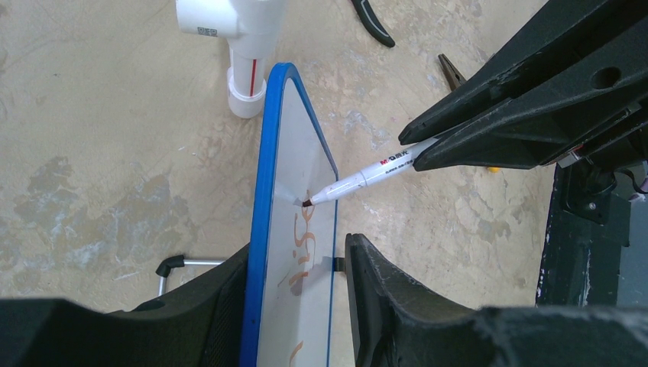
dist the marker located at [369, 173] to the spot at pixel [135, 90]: 272 mm
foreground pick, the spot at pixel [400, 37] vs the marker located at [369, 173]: The marker located at [369, 173]
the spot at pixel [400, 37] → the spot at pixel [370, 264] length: 379 mm
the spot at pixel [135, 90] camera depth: 316 mm
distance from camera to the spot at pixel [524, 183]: 416 mm
